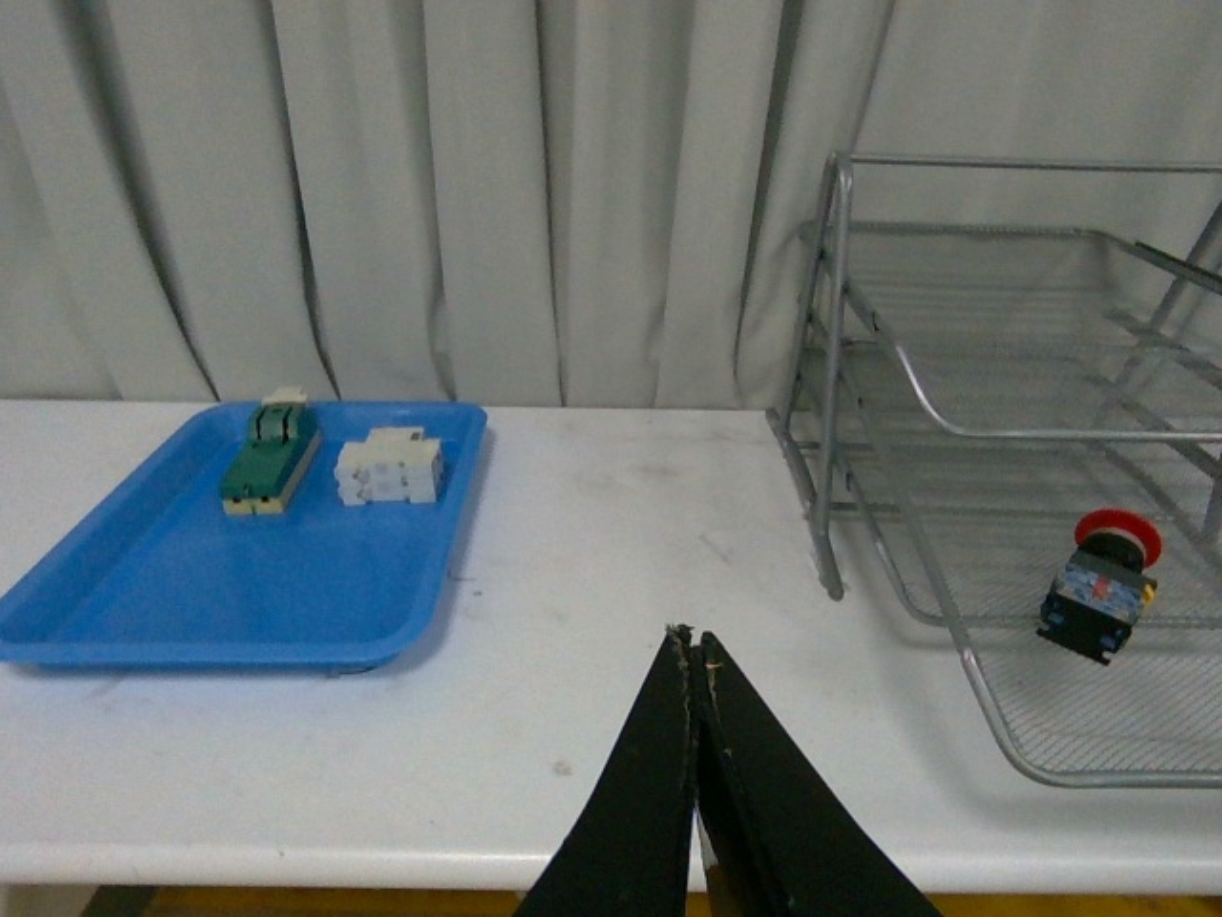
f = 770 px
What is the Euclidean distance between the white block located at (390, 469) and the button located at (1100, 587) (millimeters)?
472 mm
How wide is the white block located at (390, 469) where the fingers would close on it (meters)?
0.081 m
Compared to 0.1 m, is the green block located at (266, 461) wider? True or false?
false
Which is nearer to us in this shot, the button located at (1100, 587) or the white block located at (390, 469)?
the button
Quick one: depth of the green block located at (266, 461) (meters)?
0.609 m
